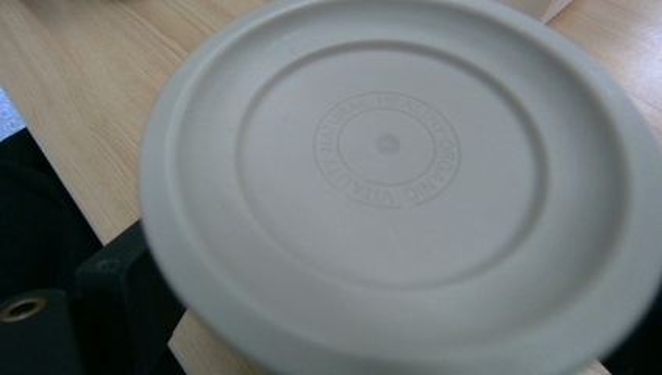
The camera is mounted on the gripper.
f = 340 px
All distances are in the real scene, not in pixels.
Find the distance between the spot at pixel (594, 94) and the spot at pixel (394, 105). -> It comes to 3.2 centimeters.
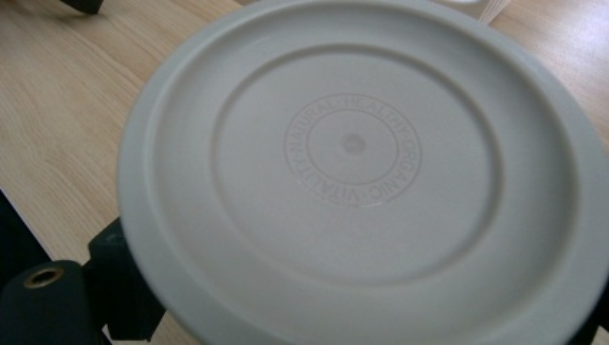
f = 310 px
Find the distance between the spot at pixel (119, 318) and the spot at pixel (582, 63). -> It comes to 28.6 centimeters.
